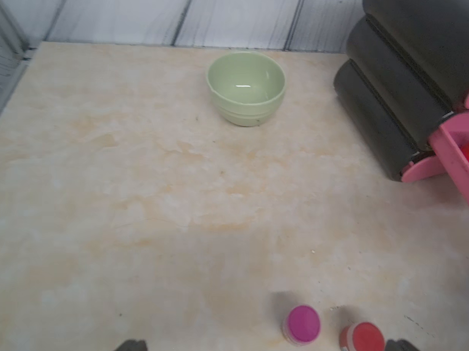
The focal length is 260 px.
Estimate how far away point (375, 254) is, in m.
0.31
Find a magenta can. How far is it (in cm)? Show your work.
Location: (301, 326)
Edge pixels: (288, 340), (316, 311)
Size in the image = sqrt((316 - 288)^2 + (340 - 311)^2) = 40 px
True size: about 3.6 cm
Distance = focal length * true size / size in the image = 260 * 3.6 / 40 = 23.4 cm
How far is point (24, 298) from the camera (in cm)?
25.3
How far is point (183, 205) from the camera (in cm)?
31.7
